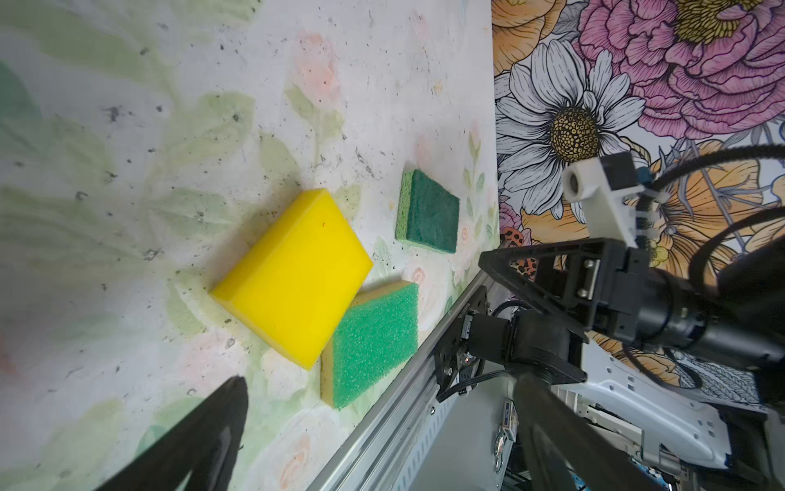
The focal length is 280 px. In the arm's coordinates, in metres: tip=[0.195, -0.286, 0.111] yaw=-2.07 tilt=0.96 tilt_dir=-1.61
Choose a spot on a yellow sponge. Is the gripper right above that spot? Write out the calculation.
Yellow sponge: pixel (290, 289)
Where the gripper would land: (262, 330)
Offset right in the picture ≈ 0.017 m
Offset up in the picture ≈ 0.017 m
Picture right, in the arm's axes = (cos(yaw), sin(yaw)) = (cos(-2.07), sin(-2.07)) = (-0.479, -0.878)
Picture up, in the arm's axes = (-sin(yaw), cos(yaw)) = (0.878, -0.479)
Move = offset right × picture right + offset up × picture up = 0.017 × (-0.479, -0.878) + 0.017 × (0.878, -0.479) = (0.007, -0.023) m
Target = tip + move = (0.195, -0.286) + (0.007, -0.023) = (0.202, -0.309) m
Distance to move = √(0.007² + (-0.023)²) = 0.024 m
Lined up (within 0.02 m)? 0.024 ≥ 0.02, so no
